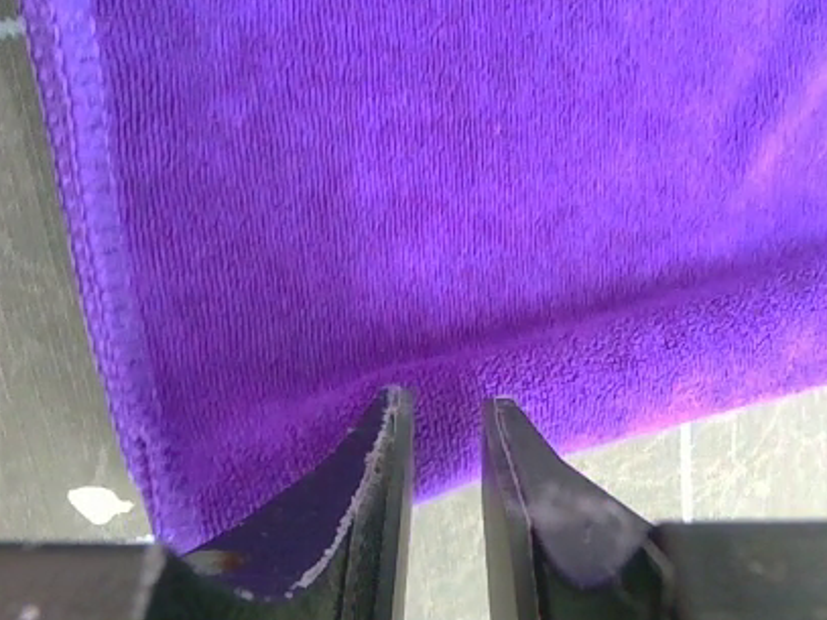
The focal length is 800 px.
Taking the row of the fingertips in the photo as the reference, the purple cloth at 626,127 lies above it.
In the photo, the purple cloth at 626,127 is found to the right of the gripper.
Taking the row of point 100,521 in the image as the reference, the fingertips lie above it.
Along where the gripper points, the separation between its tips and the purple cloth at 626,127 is 6.4 centimetres.
